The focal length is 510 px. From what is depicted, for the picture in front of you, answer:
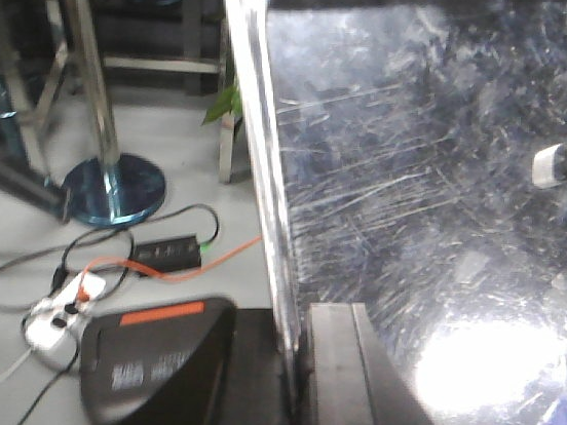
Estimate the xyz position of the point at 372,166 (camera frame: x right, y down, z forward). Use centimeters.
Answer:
(2.9, -1.5, 16.6)

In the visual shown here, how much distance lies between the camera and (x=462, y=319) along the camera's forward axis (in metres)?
0.17

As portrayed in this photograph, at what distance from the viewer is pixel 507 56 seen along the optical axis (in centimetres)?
17.9

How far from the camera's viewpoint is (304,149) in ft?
0.50

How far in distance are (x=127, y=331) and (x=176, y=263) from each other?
0.982 ft

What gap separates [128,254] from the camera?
1.33m

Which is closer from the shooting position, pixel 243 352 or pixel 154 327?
pixel 243 352

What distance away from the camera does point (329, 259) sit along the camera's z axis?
0.15m

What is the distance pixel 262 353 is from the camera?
0.310ft

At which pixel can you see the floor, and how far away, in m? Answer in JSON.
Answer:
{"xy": [173, 123], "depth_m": 1.674}

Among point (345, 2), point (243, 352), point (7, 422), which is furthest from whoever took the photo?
point (7, 422)

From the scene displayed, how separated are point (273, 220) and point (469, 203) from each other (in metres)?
0.08

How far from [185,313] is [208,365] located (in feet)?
3.40

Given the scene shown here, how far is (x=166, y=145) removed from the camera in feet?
5.27

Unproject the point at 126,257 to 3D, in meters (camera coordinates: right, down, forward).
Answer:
(-0.407, 0.116, 1.330)

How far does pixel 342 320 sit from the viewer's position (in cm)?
10.0

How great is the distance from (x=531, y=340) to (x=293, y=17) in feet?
0.45

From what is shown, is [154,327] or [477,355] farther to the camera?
[154,327]

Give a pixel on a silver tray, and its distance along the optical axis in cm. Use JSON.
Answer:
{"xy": [429, 175], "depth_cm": 17.5}
